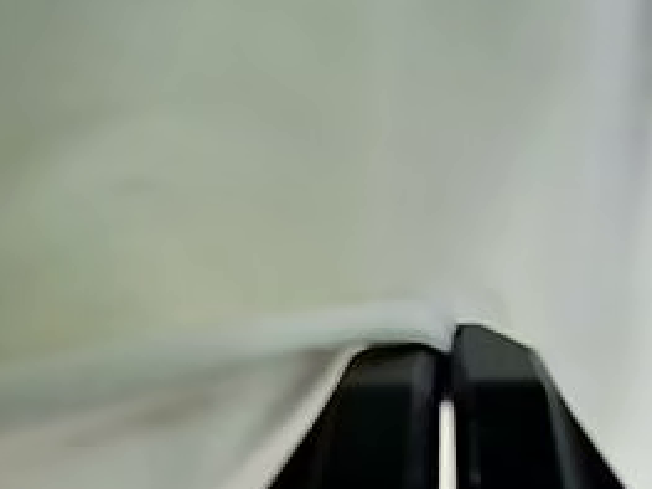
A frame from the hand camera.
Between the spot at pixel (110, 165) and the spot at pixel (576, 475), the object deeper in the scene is the spot at pixel (110, 165).
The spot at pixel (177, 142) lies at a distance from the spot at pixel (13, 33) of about 1.3 inches.
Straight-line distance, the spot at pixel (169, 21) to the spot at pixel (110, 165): 1.2 inches.
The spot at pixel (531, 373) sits 3.0 inches from the camera.
